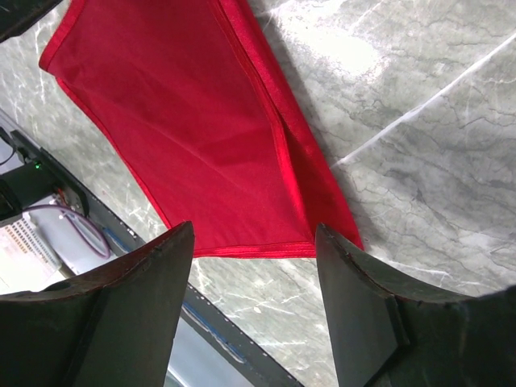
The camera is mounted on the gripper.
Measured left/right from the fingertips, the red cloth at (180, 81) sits 5 cm to the left.
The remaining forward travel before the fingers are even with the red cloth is 11 cm.
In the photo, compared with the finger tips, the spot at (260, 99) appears higher.
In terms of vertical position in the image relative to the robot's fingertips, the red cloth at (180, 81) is further up.
